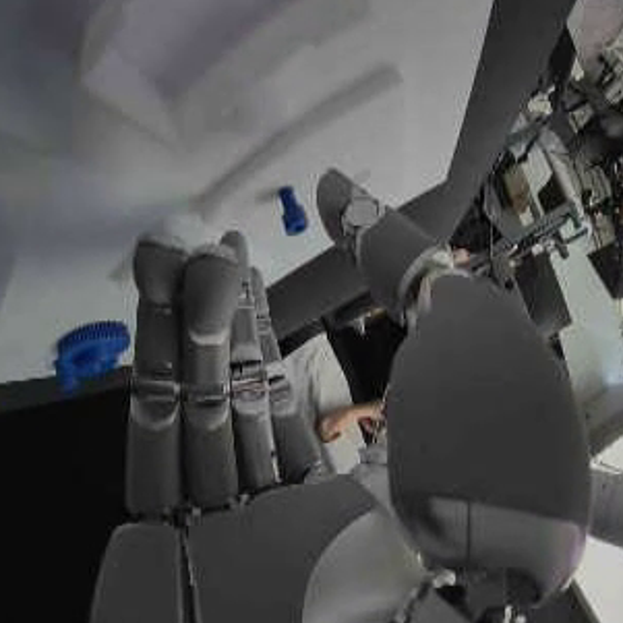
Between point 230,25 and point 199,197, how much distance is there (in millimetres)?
72

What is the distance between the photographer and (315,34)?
75 millimetres

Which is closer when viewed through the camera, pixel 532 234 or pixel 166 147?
pixel 166 147

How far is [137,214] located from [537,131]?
4.508ft

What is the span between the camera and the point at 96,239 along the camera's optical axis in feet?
0.355

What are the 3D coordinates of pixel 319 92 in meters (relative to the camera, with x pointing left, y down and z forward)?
(-0.002, -0.071, 0.098)

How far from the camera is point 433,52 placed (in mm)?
95

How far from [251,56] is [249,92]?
0.013m

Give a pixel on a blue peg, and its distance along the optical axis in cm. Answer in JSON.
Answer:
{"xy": [294, 212], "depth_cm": 13.4}

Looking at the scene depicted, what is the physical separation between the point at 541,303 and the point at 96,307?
146.4cm

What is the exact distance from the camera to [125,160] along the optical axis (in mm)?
85

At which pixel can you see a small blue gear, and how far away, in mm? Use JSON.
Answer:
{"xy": [90, 350], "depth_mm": 174}

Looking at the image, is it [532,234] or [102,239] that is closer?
[102,239]

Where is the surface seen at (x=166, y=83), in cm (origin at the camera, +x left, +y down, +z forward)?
(4.6, -5.6, 6.9)

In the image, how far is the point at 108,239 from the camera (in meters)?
0.113

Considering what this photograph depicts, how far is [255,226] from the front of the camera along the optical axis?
0.166 meters

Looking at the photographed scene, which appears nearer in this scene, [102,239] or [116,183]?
[116,183]

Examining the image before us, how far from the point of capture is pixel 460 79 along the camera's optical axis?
115mm

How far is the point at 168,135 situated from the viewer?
86 mm
